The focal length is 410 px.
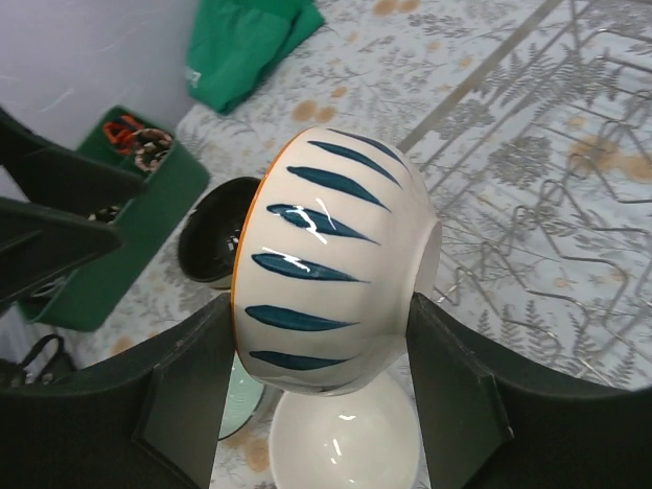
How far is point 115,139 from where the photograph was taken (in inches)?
26.18

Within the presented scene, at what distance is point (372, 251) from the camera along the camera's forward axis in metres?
0.128

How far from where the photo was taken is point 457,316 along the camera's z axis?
35.9cm

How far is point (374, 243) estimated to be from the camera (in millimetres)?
129

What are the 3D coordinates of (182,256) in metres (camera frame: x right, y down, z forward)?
(-0.139, 0.012, 0.396)

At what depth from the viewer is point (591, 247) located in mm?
335

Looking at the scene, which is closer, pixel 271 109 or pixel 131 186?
pixel 131 186

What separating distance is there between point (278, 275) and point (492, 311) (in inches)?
10.82

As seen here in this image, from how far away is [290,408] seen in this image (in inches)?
12.92

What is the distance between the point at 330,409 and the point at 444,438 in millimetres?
262

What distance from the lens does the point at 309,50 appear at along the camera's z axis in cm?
63.7

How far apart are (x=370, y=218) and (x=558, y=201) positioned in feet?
1.003

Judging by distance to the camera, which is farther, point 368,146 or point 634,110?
point 634,110

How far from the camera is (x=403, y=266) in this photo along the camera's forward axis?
0.135 meters

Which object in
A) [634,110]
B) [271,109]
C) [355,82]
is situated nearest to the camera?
[634,110]

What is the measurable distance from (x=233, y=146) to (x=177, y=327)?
1.776ft

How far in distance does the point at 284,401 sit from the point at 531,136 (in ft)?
1.118

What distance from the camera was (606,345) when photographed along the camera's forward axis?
301mm

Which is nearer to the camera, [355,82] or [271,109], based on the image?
[355,82]

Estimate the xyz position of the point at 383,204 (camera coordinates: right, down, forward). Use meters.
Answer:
(0.019, -0.013, 0.133)

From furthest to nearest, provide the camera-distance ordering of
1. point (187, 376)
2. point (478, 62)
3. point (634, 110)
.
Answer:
point (478, 62)
point (634, 110)
point (187, 376)

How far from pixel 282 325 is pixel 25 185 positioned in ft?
0.819

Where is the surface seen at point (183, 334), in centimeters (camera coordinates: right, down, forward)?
(-3.5, 2.2, 10.1)
